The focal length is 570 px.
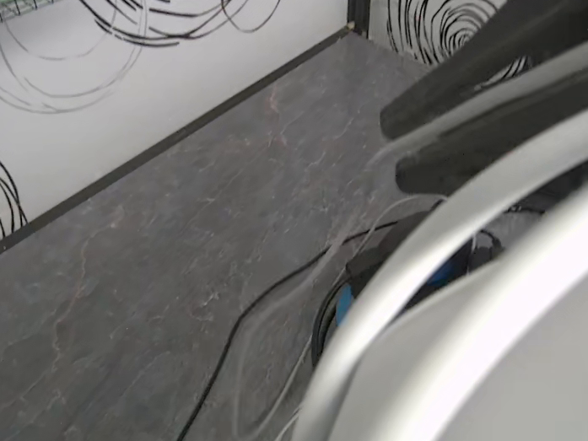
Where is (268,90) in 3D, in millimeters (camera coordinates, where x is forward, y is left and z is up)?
(844, 37, 185)

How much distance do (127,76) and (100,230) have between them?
0.628 ft

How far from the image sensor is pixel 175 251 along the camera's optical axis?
25.62 inches

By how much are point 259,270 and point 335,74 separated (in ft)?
1.201

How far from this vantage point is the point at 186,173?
0.735 m

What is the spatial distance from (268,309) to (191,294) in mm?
86

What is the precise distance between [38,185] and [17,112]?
0.315 feet

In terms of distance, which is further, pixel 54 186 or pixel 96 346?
pixel 54 186

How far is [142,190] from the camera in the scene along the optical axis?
28.23 inches

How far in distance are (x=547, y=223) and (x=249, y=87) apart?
2.712 feet

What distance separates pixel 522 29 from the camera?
6.79 inches

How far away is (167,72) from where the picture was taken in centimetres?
76.5

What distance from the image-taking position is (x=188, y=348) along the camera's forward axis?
57.3 centimetres

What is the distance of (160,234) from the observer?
66.9 centimetres

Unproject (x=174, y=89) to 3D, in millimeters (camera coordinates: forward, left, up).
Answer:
(785, 167, 173)

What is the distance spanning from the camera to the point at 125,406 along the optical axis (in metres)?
0.537

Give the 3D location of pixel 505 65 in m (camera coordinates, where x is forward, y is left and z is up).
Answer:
(0.181, -0.070, 0.048)

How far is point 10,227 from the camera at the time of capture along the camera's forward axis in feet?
2.325

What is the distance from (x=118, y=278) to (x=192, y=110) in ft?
0.951
